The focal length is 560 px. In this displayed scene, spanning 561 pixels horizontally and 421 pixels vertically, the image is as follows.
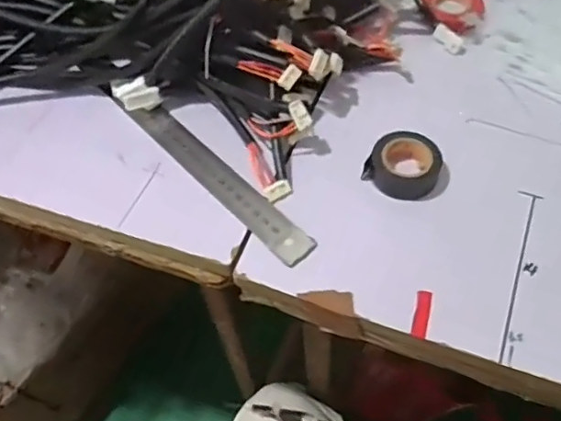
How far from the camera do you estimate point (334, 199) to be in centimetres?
47.6

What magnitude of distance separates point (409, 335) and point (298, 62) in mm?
216

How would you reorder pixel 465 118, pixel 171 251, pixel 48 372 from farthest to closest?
pixel 48 372 → pixel 465 118 → pixel 171 251

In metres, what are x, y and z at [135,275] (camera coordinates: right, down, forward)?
(-0.264, 0.120, 1.032)

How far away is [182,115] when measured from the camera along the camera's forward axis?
46.9cm

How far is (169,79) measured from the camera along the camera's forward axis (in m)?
0.469

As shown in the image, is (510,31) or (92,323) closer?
(510,31)

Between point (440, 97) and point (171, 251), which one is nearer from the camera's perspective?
point (171, 251)

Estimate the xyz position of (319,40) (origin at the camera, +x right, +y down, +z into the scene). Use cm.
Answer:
(3.5, -14.4, 48.7)

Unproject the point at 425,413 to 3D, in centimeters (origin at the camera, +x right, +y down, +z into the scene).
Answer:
(23.9, 33.3, 87.7)

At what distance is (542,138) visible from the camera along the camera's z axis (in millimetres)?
436

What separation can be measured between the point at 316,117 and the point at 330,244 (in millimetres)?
108

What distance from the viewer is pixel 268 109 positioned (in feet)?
1.427

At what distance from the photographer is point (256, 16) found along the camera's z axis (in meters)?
0.435

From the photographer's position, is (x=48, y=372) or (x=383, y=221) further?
(x=48, y=372)

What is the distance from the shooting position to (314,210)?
0.477 metres

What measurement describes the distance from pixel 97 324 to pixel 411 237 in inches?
28.91

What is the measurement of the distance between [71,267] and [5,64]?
530mm

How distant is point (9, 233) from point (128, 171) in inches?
29.33

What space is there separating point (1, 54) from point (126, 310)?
0.638 metres

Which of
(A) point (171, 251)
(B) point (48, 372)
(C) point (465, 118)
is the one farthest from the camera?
(B) point (48, 372)

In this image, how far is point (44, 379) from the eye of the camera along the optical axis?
997 millimetres

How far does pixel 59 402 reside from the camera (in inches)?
40.29
